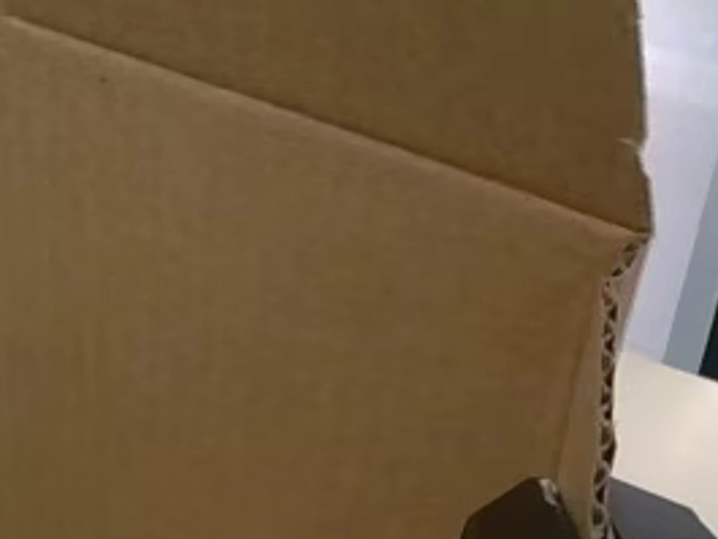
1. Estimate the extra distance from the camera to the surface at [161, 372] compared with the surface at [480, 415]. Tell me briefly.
by 2.3 cm
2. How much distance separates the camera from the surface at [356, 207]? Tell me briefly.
10.8 cm, roughly.
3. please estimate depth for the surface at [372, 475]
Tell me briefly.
Around 12.0 cm.
